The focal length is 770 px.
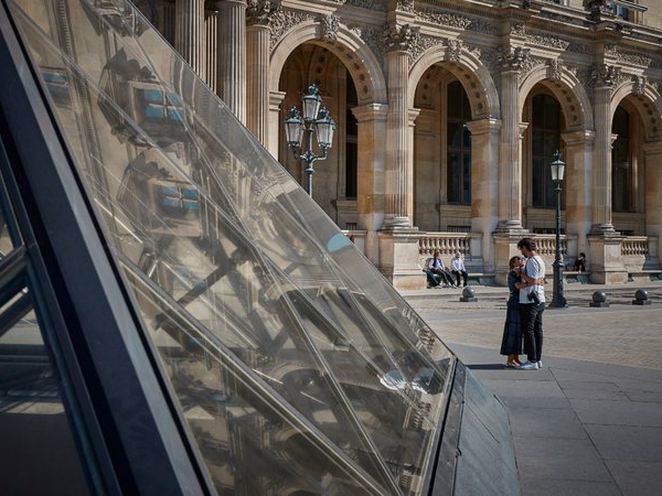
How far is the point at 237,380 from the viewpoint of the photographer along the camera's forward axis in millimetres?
1452

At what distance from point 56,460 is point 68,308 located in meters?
0.74

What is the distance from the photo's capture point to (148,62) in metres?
2.56

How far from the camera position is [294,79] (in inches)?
1008

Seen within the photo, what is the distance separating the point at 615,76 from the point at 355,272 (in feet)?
85.9

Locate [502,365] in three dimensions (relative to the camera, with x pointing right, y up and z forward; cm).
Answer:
(188, -129, 847)

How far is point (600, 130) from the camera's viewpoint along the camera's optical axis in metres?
26.8

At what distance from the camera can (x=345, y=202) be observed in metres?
25.8

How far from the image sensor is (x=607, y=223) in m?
26.6

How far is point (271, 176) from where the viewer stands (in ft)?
10.6

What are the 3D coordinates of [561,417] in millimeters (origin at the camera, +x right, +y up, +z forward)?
(1696, -1248, 5684)

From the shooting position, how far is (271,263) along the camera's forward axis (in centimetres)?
238

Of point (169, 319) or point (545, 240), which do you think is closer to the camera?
point (169, 319)

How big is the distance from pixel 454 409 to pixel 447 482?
1.06m

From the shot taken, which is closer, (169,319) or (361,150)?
(169,319)

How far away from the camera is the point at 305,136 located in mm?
25636

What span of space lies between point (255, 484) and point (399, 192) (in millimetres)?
20799

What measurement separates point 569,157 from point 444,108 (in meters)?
4.83

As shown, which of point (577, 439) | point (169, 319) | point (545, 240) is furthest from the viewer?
point (545, 240)

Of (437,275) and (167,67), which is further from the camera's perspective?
(437,275)

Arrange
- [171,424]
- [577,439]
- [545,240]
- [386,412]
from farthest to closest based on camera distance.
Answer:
[545,240] → [577,439] → [386,412] → [171,424]

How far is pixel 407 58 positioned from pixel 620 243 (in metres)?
10.6

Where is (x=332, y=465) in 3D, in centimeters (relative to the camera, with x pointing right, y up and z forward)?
(0, -44, 156)
